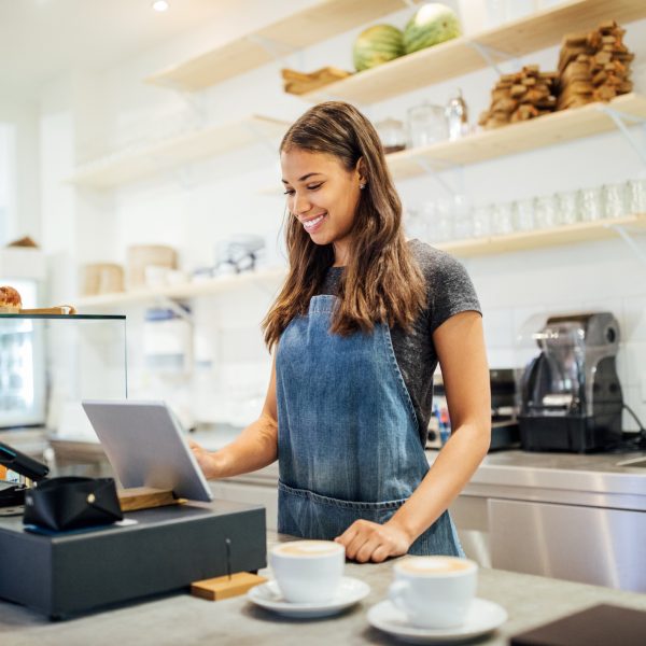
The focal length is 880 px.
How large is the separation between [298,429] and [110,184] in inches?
153

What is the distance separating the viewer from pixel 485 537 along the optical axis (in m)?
2.51

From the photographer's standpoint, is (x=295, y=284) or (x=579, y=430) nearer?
(x=295, y=284)

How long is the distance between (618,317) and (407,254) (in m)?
1.56

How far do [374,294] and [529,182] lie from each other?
5.90ft

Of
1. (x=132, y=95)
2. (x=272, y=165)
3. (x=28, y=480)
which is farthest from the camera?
(x=132, y=95)

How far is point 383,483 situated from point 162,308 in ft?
10.9

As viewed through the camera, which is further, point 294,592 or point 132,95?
point 132,95

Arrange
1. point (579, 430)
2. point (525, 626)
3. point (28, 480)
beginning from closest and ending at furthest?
point (525, 626), point (28, 480), point (579, 430)

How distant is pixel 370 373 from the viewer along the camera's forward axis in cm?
155

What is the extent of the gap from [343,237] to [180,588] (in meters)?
0.79

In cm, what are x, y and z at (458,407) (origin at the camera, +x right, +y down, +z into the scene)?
(24, 15, 155)

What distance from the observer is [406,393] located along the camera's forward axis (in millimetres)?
1568

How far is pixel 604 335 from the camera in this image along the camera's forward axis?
111 inches

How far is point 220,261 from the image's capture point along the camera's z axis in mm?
4047

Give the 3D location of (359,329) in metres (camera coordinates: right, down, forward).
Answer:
(0.06, 0.01, 1.58)

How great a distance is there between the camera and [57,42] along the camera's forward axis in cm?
477

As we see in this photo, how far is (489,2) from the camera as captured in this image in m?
2.98

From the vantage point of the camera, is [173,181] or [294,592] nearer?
[294,592]

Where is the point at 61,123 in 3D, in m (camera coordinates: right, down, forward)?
(-1.56, -1.19, 5.25)

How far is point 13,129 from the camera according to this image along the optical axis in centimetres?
547

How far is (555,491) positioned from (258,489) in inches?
48.8

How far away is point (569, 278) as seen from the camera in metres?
3.06
